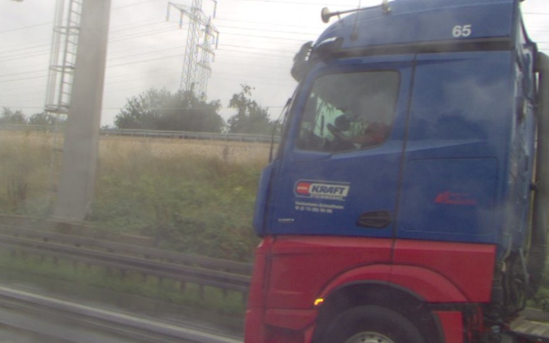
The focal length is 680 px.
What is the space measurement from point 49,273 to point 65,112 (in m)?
5.83

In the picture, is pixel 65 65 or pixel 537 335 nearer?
pixel 537 335

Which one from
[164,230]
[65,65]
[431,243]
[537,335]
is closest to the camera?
[537,335]

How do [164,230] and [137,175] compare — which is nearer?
[164,230]

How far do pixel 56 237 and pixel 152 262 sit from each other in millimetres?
2702

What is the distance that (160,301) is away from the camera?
1354cm

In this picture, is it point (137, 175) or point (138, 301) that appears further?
point (137, 175)

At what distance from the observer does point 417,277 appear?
5767mm

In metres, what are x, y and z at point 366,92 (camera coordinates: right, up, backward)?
(0.80, 0.66, -6.21)

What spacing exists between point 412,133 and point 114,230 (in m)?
12.5

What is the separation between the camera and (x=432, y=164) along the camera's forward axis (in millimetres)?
5838

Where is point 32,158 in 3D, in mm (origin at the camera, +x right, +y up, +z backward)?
(-9464, 499, -25845)

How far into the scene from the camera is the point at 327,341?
19.6 feet

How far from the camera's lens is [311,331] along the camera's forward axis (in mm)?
5945

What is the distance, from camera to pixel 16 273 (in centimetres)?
1520

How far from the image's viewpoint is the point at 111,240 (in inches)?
674

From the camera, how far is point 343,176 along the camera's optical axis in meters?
6.16

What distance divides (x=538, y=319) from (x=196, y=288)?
9.11m

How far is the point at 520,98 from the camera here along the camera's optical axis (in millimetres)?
5652

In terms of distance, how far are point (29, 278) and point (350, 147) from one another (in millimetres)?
11212

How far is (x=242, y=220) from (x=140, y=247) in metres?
4.19

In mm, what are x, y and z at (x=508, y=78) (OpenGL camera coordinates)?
(1838, 695, -5723)

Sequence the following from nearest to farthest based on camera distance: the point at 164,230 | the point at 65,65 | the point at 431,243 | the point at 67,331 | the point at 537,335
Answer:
the point at 537,335
the point at 431,243
the point at 67,331
the point at 164,230
the point at 65,65
